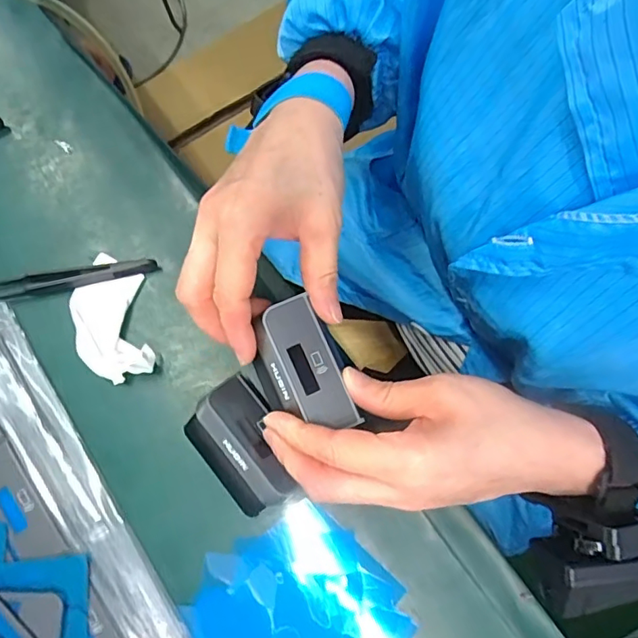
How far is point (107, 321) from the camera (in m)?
0.321
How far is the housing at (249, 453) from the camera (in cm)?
30.6
